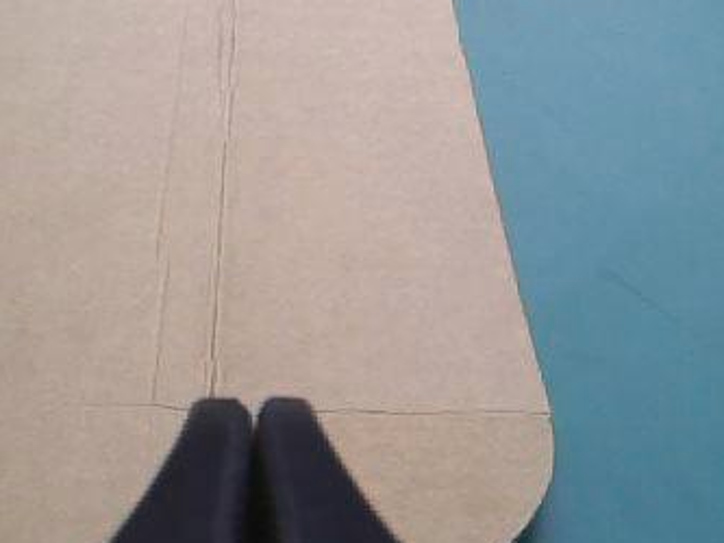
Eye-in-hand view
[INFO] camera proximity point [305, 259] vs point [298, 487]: Point [298, 487].
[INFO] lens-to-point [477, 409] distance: 12.8 in.
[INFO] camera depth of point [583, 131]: 16.8 in.
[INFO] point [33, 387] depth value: 12.7 in.
